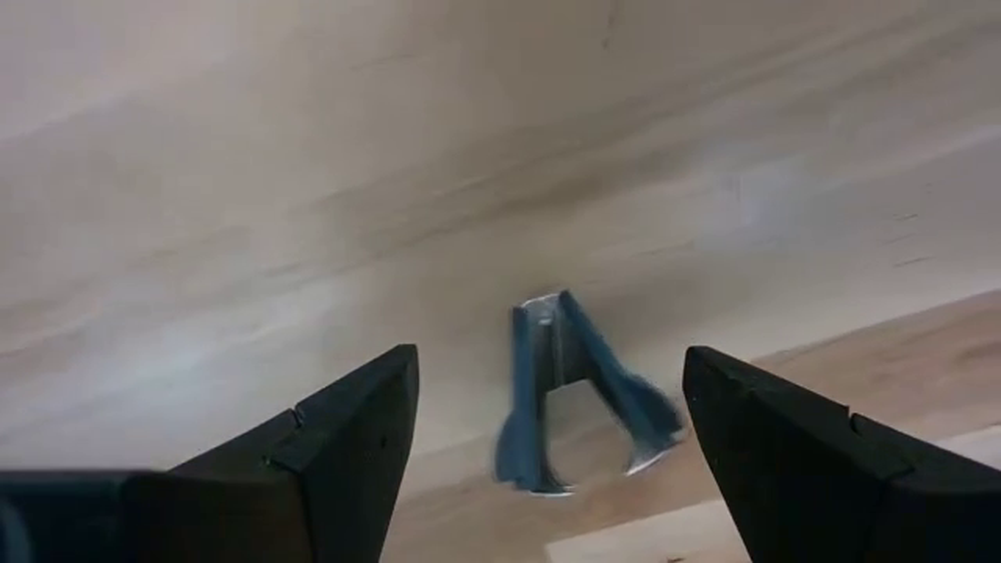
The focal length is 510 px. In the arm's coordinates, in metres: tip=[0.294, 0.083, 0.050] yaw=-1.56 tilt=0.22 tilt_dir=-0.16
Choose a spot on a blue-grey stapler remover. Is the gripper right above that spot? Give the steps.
Blue-grey stapler remover: at (529, 399)
Spot straight below the gripper: (533, 332)
Gap right in the image ≈ -0.002 m
Gap up in the image ≈ -0.018 m
Image right, in the arm's axes = (cos(yaw), sin(yaw)) = (cos(-1.56), sin(-1.56)) = (0.011, -1.000)
Image up, in the arm's axes = (-sin(yaw), cos(yaw)) = (1.000, 0.011)
Move = gap right × image right + gap up × image up = -0.002 × (0.011, -1.000) + (-0.018) × (1.000, 0.011) = (-0.018, 0.002) m
Target = tip + move = (0.294, 0.083) + (-0.018, 0.002) = (0.276, 0.085) m
Length of the move = √((-0.018)² + 0.002²) = 0.018 m
Lined up (within 0.02 m)? 0.018 < 0.02, so yes
